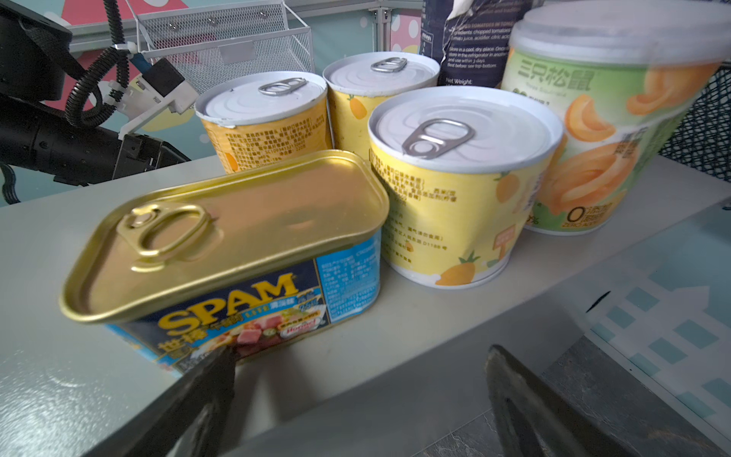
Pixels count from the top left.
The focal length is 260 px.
Query: Would the white-lidded yellow can near <463, 143> go between two walls 9.8 cm apart?
A: Yes
B: No
Result: A
Query: How far from the camera would you say the gold tin near <240, 259> is?
A: 7.8 cm
B: 4.3 cm
C: 1.3 cm
D: 2.4 cm
Result: A
Query: How far are the white-lidded yellow can near <463, 143> and the gold tin near <240, 259> from each other?
A: 13.1 cm
B: 8.7 cm
Result: B
